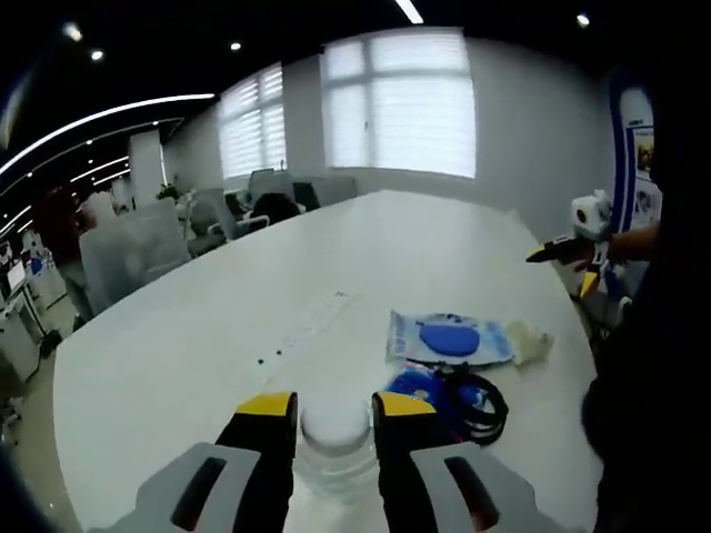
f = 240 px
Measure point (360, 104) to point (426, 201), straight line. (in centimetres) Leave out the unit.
164
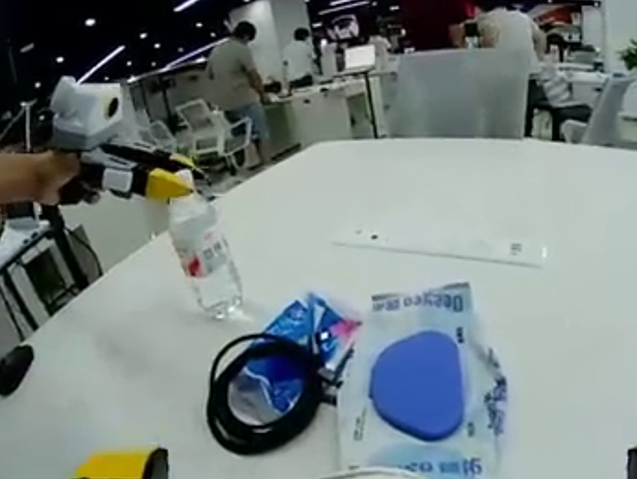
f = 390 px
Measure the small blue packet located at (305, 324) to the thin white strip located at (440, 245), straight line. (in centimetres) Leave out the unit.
23
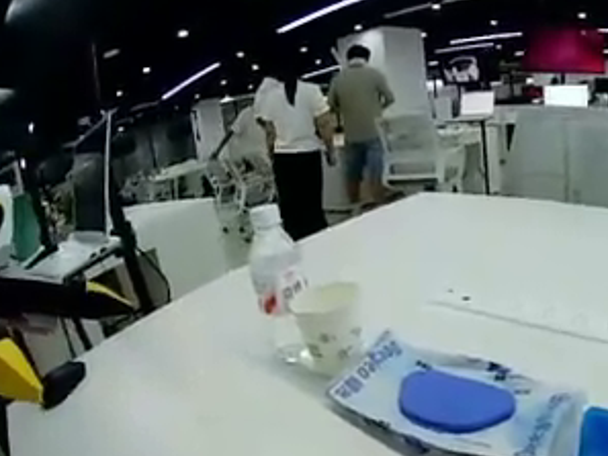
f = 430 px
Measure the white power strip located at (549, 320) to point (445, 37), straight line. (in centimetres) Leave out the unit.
623
